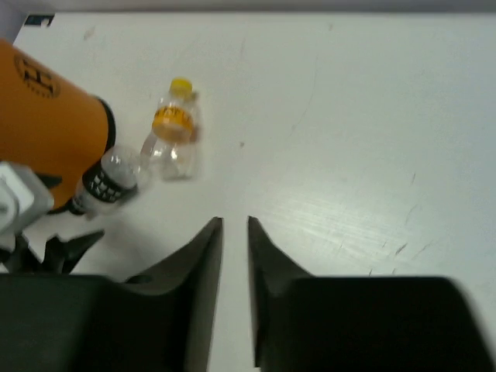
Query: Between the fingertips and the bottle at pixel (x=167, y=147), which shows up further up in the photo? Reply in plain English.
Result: The bottle at pixel (x=167, y=147) is further up in the photo.
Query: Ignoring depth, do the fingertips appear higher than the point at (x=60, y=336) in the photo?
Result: Yes.
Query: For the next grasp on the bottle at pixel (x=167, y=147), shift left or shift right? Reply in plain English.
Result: Hmm, left.
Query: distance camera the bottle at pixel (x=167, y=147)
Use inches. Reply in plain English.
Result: It's roughly 16.9 inches from the lens.
